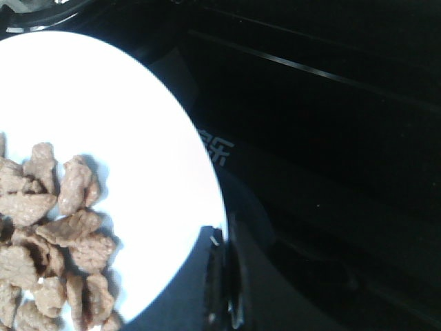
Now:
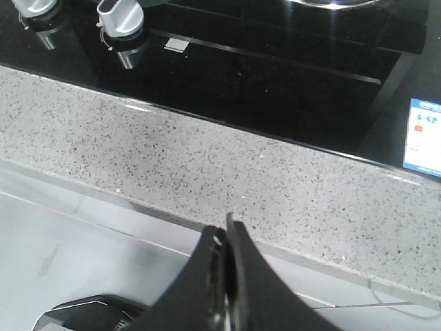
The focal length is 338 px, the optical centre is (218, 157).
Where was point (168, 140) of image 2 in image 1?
out of view
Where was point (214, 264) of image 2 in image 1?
on the gripper
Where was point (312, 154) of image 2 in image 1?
out of view
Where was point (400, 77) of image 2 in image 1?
out of view
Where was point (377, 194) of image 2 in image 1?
out of view
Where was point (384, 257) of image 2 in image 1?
out of view
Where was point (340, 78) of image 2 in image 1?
out of view
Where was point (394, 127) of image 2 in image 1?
out of view
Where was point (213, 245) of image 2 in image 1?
on the gripper
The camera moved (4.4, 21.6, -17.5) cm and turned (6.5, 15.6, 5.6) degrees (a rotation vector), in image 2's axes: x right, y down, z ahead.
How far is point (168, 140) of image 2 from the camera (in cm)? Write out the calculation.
Same point in image 1: out of view, so can't triangulate
Depth by eye ≈ 28.9 cm
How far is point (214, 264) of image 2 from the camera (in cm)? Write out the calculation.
Same point in image 1: it moves with the camera, so can't triangulate
Depth by eye ≈ 8.7 cm
